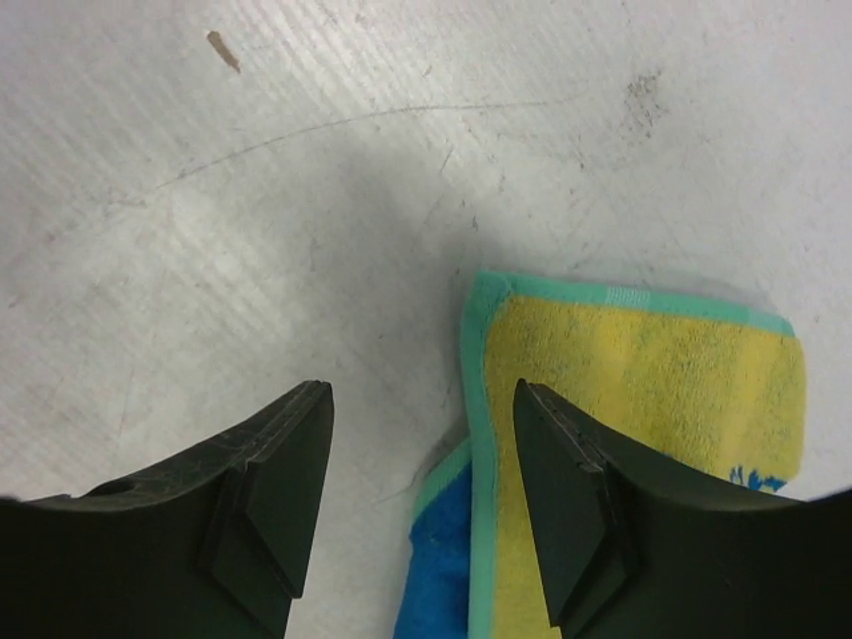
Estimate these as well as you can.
Relative to where the hand is now, is the yellow towel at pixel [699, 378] left or right?
=> right
Robot self-check: advance 2.7 cm in gripper direction; still short of the yellow towel?
=> No
